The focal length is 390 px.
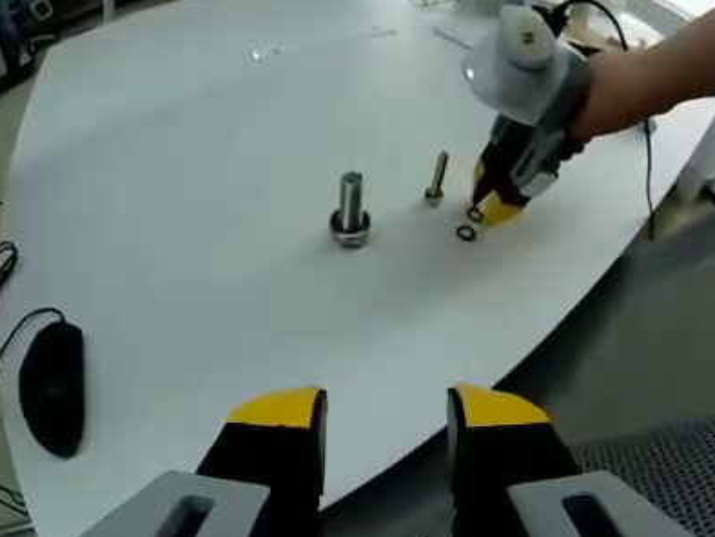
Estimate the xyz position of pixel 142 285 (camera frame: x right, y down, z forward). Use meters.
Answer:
(-0.188, 0.020, 0.299)

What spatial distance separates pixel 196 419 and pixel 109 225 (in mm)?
223

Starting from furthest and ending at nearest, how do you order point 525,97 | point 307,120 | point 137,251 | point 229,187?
point 307,120, point 229,187, point 137,251, point 525,97

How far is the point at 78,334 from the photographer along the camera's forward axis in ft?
0.85

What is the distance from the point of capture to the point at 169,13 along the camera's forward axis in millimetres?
737

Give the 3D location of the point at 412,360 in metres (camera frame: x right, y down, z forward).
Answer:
(0.040, 0.068, 0.277)

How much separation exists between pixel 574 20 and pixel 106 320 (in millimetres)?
1381

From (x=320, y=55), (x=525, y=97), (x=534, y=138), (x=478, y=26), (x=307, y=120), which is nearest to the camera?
(x=525, y=97)

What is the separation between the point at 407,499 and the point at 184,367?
183mm

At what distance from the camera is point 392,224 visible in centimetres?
35.3

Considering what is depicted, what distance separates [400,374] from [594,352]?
0.559 ft

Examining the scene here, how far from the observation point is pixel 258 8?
72.9 cm

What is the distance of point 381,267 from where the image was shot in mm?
324

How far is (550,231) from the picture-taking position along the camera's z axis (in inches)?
14.02

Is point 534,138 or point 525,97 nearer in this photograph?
point 525,97

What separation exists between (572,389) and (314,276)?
23.1 cm

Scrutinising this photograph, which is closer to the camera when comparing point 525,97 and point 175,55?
point 525,97

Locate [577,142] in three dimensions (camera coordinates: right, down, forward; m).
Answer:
(0.169, -0.093, 0.247)

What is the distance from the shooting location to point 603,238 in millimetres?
354

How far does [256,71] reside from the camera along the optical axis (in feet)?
1.71

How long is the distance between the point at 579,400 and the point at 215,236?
341 mm

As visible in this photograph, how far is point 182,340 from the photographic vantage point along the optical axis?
27.5 centimetres

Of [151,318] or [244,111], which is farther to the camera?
[244,111]
